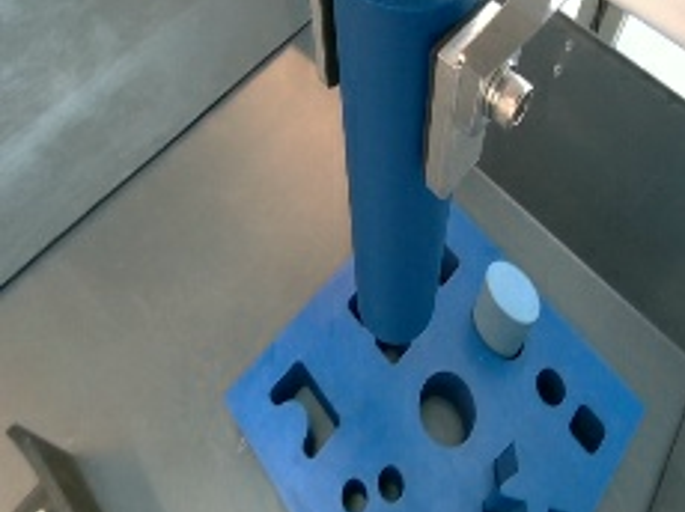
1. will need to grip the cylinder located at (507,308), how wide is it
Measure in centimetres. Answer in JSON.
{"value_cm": 4.3}
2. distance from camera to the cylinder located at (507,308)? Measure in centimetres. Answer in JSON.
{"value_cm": 33.2}
